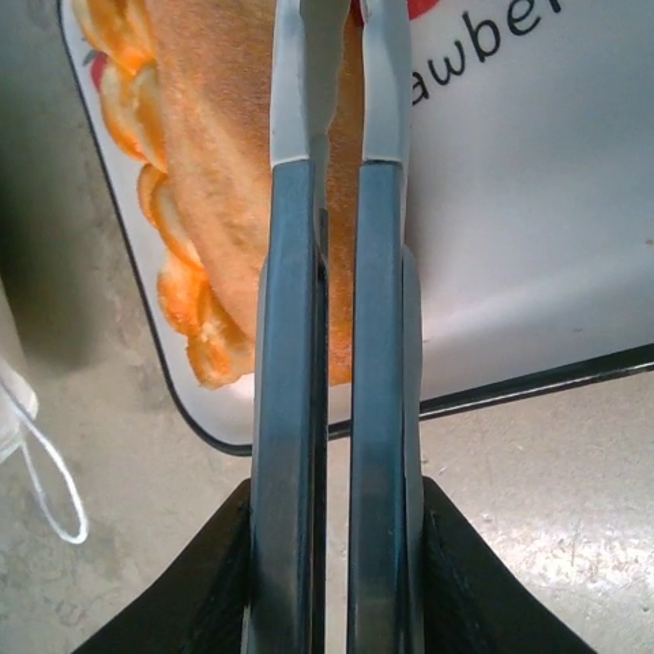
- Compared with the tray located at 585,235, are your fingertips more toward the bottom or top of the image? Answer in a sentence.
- The fingertips are nearer the bottom of the image than the tray located at 585,235.
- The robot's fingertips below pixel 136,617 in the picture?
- No.
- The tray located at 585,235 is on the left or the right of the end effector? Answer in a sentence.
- To line up with the tray located at 585,235, the gripper must shift right.
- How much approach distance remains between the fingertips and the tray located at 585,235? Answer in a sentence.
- The forward offset of the tray located at 585,235 from the gripper's fingertips along the gripper's pointing direction is 7.7 centimetres.
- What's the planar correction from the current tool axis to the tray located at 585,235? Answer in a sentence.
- The sideways and vertical offset from the gripper's axis to the tray located at 585,235 is 7.0 centimetres right and 2.6 centimetres up.
